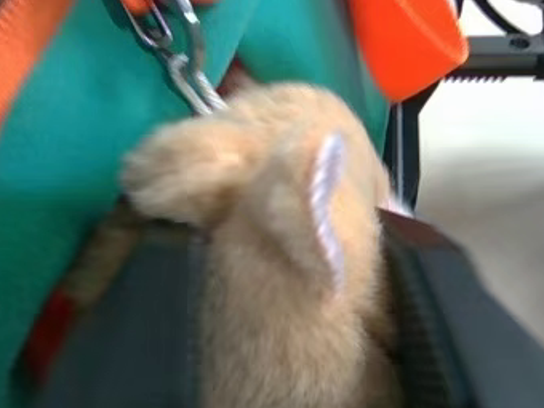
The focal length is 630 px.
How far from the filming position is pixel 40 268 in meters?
0.083

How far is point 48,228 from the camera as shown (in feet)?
0.272

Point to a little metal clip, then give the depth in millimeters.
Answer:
[183,74], 92 millimeters

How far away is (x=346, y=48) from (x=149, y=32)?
0.056 m

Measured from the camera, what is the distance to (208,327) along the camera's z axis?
2.88 inches

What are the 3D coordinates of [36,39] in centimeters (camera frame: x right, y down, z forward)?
(-3.1, -2.2, 8.1)

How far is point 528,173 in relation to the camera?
0.388 meters

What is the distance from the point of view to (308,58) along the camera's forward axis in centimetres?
12.0

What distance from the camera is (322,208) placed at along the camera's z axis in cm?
7.2

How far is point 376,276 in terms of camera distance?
3.04 inches

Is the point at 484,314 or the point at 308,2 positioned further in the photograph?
the point at 308,2

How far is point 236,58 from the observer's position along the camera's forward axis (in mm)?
110

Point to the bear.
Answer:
(279, 332)

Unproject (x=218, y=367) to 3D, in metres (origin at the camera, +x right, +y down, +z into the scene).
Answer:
(-0.006, 0.019, 0.072)

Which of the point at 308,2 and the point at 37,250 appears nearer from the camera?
the point at 37,250

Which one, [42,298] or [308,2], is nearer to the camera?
[42,298]

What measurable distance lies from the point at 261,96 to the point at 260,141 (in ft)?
0.033
